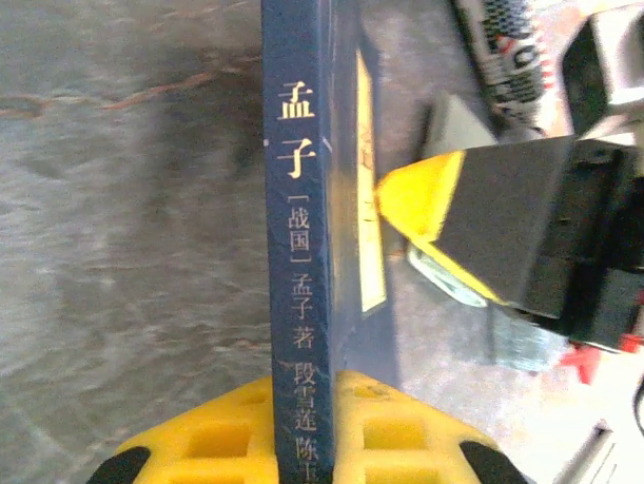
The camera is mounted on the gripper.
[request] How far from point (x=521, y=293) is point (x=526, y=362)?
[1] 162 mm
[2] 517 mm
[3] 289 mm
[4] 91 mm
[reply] [1] 162 mm
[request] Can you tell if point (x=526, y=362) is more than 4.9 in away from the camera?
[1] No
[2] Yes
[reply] [2] Yes
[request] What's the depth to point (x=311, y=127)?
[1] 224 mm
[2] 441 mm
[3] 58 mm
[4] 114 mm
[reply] [3] 58 mm
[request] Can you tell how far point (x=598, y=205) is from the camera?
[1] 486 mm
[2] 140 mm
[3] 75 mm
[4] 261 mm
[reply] [2] 140 mm
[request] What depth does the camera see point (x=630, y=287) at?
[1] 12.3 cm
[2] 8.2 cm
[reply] [1] 12.3 cm
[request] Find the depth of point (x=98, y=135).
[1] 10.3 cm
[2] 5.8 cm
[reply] [1] 10.3 cm
